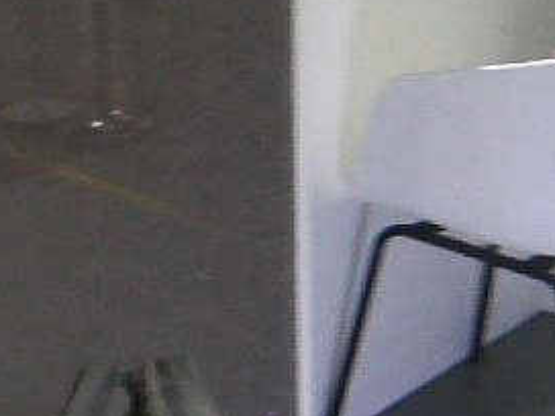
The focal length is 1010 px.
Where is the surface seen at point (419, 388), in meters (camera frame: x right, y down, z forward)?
(0.256, 0.332, 1.947)

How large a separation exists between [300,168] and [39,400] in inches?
27.27

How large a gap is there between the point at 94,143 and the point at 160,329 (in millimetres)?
238

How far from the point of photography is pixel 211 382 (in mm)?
1182

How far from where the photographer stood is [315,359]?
162.4cm

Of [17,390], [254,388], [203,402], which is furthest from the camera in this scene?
[17,390]

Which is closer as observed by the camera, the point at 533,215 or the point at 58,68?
the point at 58,68

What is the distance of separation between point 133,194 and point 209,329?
0.18m

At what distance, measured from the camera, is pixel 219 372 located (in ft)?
3.83

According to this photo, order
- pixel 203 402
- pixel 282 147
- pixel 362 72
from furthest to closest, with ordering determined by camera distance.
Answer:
pixel 362 72, pixel 282 147, pixel 203 402

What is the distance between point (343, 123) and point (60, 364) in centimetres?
52.3

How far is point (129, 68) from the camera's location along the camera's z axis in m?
1.11

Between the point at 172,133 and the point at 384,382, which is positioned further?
the point at 384,382

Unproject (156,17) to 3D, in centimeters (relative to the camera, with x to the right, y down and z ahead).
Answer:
(-12.7, -20.2, 105.5)

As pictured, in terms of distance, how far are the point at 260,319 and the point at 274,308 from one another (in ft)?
0.09

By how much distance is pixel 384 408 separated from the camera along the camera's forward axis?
6.145ft

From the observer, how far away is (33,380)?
1496 millimetres

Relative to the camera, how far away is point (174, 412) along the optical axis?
0.330 feet

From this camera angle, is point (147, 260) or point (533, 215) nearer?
point (147, 260)

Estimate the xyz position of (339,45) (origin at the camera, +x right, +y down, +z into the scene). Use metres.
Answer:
(0.078, -0.205, 1.289)

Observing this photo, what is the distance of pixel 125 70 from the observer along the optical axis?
1.12 metres

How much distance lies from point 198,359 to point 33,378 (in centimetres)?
41.9

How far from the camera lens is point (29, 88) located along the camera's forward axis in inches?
49.56
